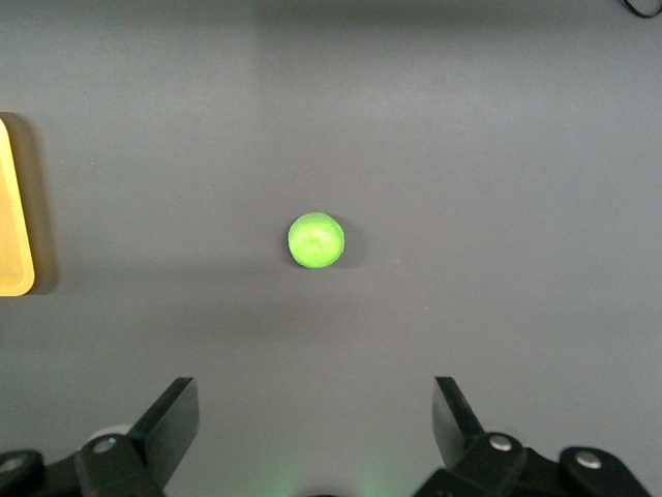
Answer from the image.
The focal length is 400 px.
- greater camera distance (the green apple at (x=316, y=239), the spot at (x=541, y=397)): The spot at (x=541, y=397)
- the spot at (x=273, y=80) depth: 52.2 cm
- the spot at (x=301, y=67)/the spot at (x=378, y=450) closer to camera: The spot at (x=301, y=67)
